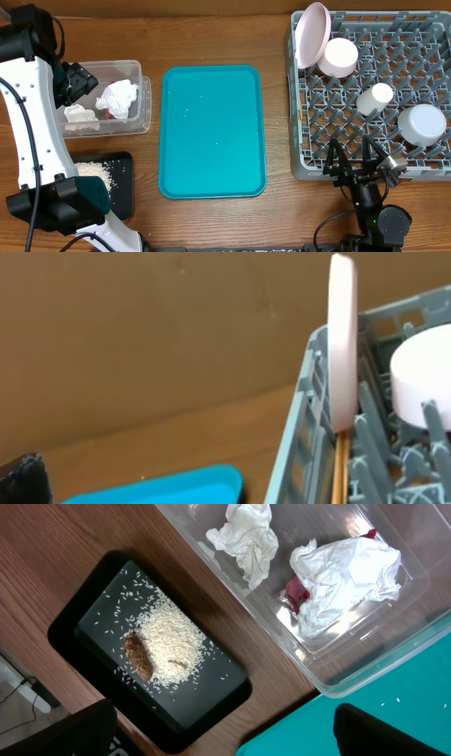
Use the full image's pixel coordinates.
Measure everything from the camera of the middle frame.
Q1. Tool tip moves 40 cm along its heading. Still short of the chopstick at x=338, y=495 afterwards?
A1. no

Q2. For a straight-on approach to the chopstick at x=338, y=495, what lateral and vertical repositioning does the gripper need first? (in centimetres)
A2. right 7.2 and down 20.9

